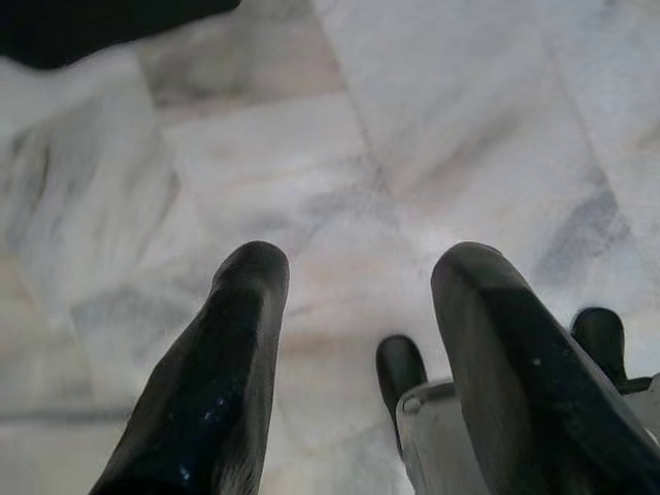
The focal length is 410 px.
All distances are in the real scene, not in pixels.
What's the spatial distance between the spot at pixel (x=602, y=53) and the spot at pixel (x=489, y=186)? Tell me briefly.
~28.5 centimeters
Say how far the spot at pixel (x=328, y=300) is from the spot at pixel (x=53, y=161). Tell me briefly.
About 53.4 centimeters, straight-line.
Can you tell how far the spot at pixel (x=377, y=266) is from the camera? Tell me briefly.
About 62.1 centimeters.
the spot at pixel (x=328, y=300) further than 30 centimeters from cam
yes
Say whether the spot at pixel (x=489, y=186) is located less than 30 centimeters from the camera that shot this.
no
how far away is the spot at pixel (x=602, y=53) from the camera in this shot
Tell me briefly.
Somewhere near 65.5 centimeters.
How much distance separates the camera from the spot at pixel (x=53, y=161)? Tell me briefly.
71.0 centimeters from the camera.
